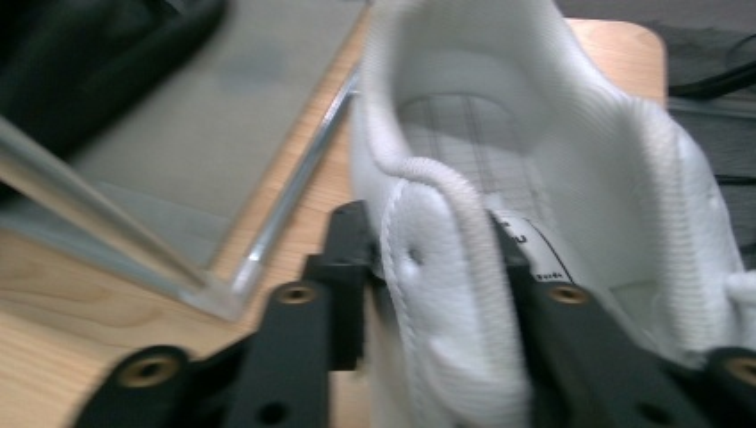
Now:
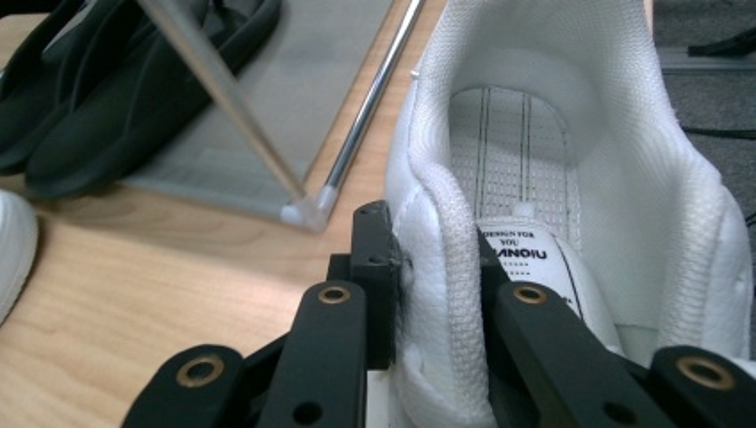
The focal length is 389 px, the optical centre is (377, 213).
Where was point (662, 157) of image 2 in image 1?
moved
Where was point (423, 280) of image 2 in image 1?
moved
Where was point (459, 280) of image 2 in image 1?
moved
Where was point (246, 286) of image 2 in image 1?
hidden
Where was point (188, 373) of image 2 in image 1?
on the gripper
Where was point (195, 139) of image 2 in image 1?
[90, 167]
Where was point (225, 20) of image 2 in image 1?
[155, 12]
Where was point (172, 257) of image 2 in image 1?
[28, 336]
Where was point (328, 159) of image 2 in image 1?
[258, 215]
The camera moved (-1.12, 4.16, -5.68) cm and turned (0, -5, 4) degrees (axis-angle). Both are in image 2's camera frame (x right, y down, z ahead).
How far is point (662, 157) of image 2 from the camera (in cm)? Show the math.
Same point in image 1: it moved, so can't triangulate
Depth ≈ 10.3 cm
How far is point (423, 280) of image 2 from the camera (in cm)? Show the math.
Same point in image 1: it moved, so can't triangulate
Depth ≈ 7.9 cm
